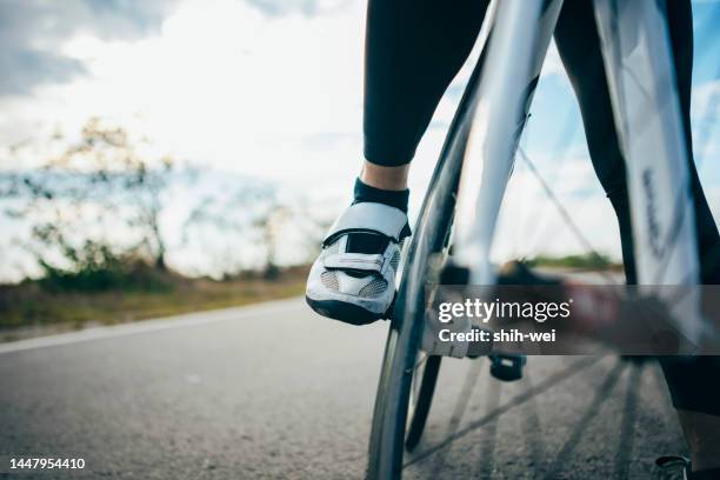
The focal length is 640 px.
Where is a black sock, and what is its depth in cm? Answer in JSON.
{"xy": [375, 198], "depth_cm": 73.5}
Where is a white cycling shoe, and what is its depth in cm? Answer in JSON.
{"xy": [358, 265], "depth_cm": 68.9}
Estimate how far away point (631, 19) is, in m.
0.567
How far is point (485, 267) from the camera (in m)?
0.601
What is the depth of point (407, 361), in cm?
61.8
